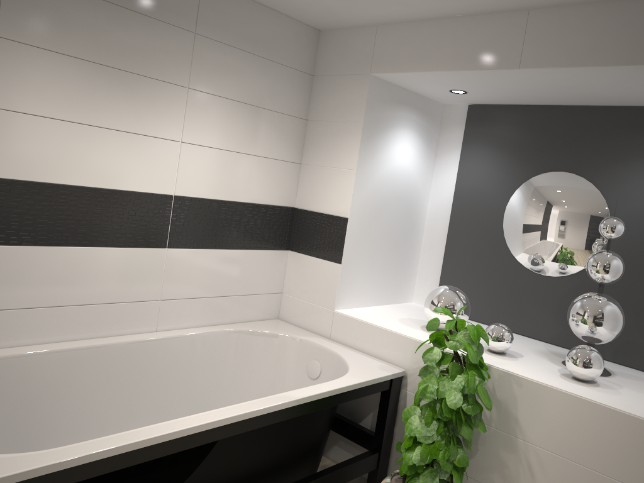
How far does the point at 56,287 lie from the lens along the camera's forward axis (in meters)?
2.53

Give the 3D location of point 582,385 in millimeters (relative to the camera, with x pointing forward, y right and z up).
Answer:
(2523, 1180, -736)

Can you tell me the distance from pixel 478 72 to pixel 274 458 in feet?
6.82

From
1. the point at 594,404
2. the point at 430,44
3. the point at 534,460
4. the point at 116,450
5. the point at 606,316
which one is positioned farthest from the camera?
the point at 430,44

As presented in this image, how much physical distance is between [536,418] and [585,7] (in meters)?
1.82

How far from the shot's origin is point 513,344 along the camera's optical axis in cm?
311

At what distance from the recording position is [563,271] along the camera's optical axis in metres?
3.22

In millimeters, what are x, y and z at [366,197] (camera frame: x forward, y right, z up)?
(3370, 272, 157)

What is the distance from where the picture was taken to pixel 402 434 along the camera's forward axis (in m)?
2.95

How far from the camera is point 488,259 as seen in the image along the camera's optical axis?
354 cm

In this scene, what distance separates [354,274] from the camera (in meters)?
3.40

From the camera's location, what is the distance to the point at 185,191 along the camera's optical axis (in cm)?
295

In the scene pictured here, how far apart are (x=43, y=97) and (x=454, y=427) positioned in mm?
2280

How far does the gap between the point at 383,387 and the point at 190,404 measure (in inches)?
41.8

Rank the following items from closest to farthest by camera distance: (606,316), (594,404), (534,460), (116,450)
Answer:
1. (116,450)
2. (594,404)
3. (534,460)
4. (606,316)

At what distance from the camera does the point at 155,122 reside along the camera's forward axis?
2.77 metres

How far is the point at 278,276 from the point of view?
11.7ft

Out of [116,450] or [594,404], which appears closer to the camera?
[116,450]

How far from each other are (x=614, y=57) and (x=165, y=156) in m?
2.12

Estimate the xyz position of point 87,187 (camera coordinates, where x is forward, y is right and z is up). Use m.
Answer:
(2.57, -1.08, 0.16)

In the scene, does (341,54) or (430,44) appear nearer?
(430,44)

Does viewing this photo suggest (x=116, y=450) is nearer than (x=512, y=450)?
Yes

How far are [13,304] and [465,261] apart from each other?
2592 mm
